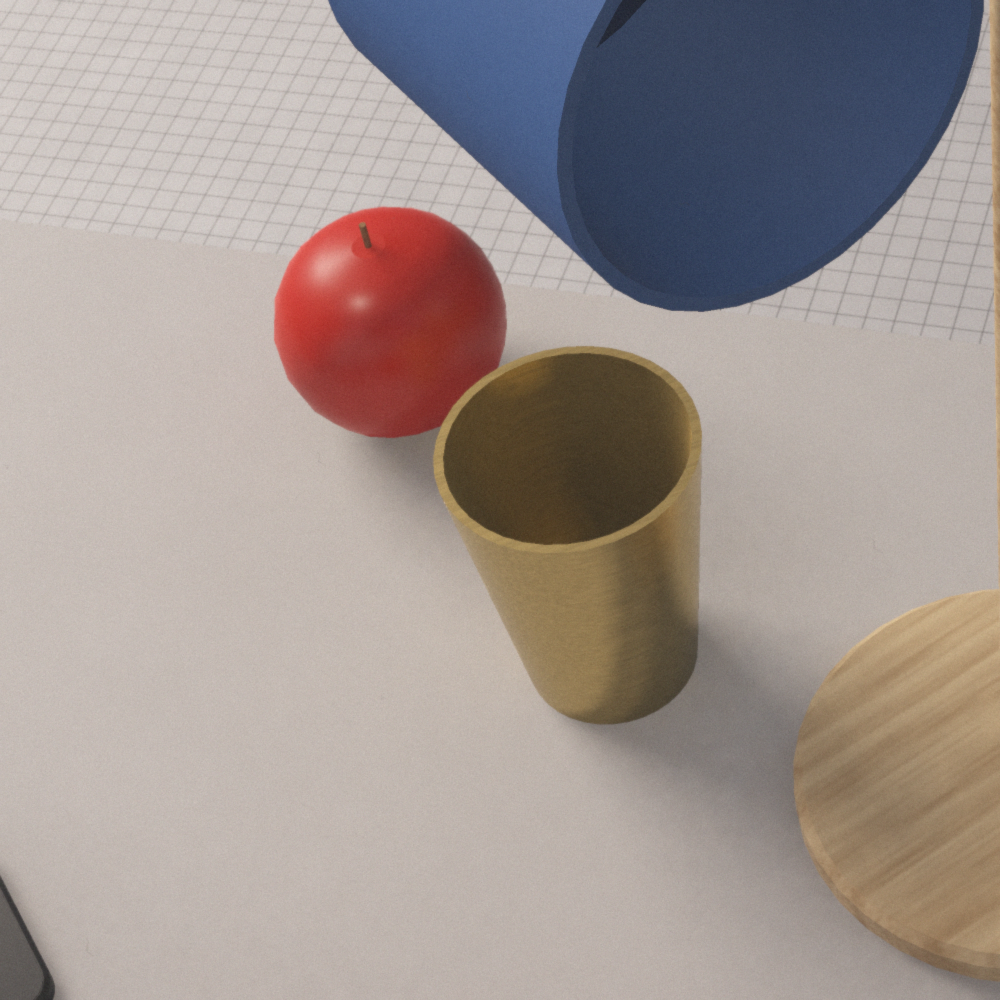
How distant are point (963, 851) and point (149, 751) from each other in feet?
0.890

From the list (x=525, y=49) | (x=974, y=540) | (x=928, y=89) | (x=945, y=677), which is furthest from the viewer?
(x=974, y=540)

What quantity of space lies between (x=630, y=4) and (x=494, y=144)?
9.6cm

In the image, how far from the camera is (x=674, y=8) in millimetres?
512

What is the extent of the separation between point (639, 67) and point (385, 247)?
34.1 centimetres

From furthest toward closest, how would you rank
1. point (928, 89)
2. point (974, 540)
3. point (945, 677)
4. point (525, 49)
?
point (974, 540), point (945, 677), point (928, 89), point (525, 49)

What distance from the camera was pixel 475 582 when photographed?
2.767 feet

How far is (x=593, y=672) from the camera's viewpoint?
2.519 ft

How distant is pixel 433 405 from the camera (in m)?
0.852

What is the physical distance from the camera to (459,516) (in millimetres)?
723

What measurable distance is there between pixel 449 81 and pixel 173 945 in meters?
0.405

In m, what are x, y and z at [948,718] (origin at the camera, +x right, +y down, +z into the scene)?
(0.139, 0.068, 0.760)

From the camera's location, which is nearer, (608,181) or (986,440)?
(608,181)

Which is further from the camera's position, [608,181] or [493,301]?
[493,301]

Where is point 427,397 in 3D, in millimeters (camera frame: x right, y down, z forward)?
(-25, -35, 849)

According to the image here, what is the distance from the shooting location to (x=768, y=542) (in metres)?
0.833

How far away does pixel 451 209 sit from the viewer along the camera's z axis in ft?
7.207

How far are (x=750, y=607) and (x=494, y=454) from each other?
109mm

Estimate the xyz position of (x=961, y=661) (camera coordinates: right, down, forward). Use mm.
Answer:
(145, 51, 773)

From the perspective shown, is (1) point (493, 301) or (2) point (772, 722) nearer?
(2) point (772, 722)

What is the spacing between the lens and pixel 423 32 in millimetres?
443

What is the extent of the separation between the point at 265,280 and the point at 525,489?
0.692 feet

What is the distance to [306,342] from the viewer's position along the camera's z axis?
0.846 meters
